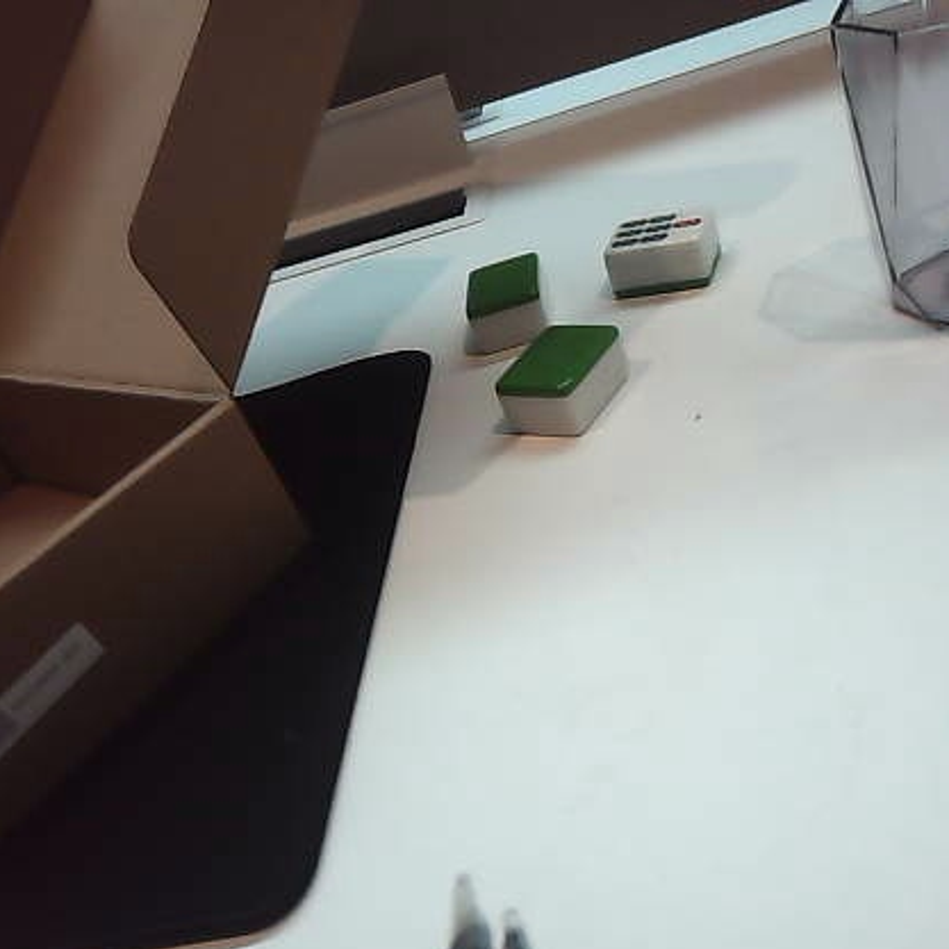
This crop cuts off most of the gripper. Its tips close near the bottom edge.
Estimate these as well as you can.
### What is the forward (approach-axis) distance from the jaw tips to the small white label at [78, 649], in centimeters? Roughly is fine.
In the pointing direction, the distance still to close between the jaws and the small white label at [78, 649] is 17 centimeters.

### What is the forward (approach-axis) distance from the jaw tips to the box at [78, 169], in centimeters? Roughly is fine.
In the pointing direction, the distance still to close between the jaws and the box at [78, 169] is 39 centimeters.

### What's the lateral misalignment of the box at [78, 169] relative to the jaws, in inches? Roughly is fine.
Seen from the wrist camera, the box at [78, 169] is offset from the fingertips by 8 inches left.

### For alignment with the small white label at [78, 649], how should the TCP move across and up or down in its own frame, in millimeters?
The alignment correction needed for the small white label at [78, 649] in the tool frame is 141 millimeters left and 100 millimeters down.

